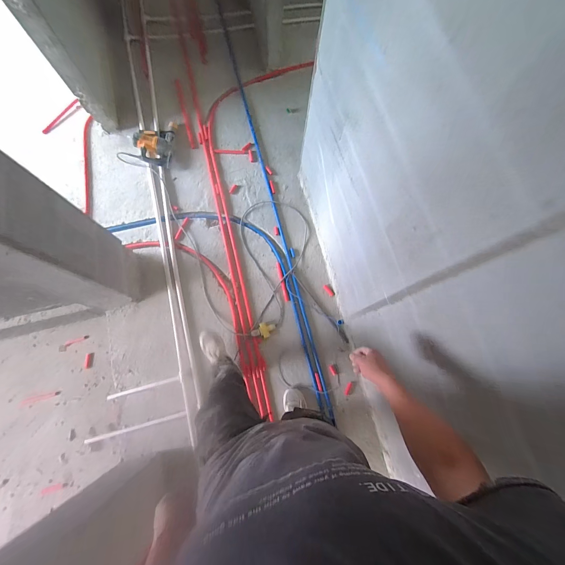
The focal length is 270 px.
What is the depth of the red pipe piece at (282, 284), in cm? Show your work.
Opposite edges: (278, 262), (287, 301)
Real size ~ 23.9 cm
Apparent size = sqrt((287 - 278)**2 + (301 - 262)**2) = 40 px
Depth = focal length * real size / apparent size = 270 * 23.9 / 40 = 161.3 cm
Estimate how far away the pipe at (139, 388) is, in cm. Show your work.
Opposite edges: (106, 398), (179, 378)
Real size ~ 40.1 cm
Apparent size = sqrt((179 - 106)**2 + (398 - 378)**2) = 76 px
Depth = focal length * real size / apparent size = 270 * 40.1 / 76 = 142.5 cm
